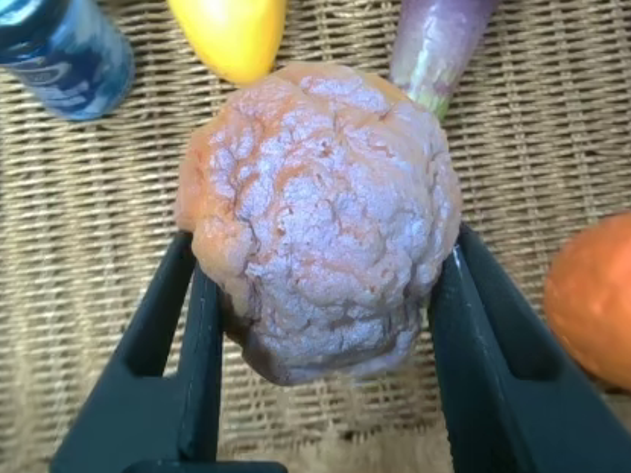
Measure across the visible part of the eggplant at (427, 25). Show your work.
Physical size ≈ 3.5 cm
Opposite edges: (400, 16), (478, 42)
Size in pixels = √((478 − 400)² + (42 − 16)²) = 82 px
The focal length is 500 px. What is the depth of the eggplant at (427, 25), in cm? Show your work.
Depth = focal length × physical size / size in pixels = 500 × 3.5 / 82 = 21.3 cm
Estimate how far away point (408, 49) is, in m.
0.21
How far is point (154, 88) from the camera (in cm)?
23.7
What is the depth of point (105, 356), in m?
0.22
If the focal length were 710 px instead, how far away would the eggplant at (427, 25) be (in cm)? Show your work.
Depth = focal length × physical size / size in pixels = 710 × 3.5 / 82 = 30.3 cm
